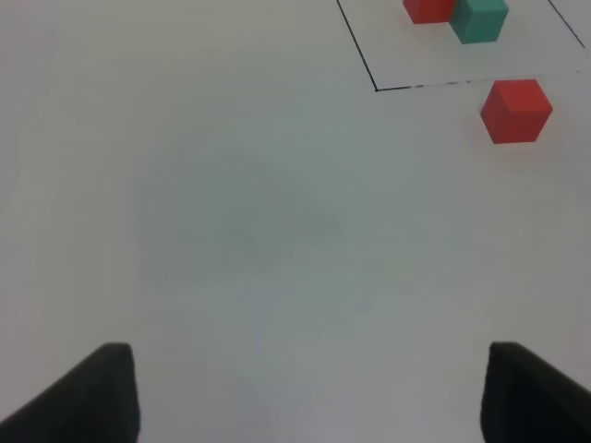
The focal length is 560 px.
* **the scattered red cube breadth:** 0.06 meters
